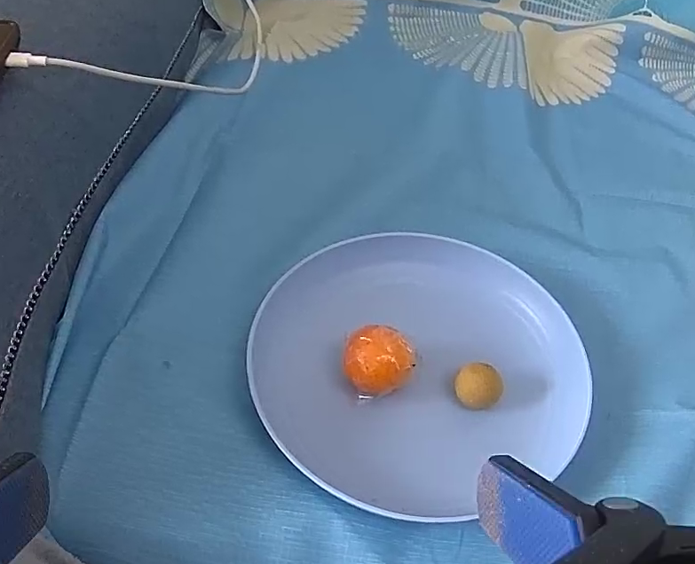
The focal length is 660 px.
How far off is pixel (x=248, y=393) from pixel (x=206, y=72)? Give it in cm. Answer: 35.7
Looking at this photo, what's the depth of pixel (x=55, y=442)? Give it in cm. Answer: 33.6
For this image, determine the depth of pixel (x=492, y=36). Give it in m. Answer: 0.646
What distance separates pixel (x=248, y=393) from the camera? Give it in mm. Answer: 366
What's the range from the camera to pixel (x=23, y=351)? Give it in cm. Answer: 33.6
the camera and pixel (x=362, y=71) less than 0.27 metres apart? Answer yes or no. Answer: No.
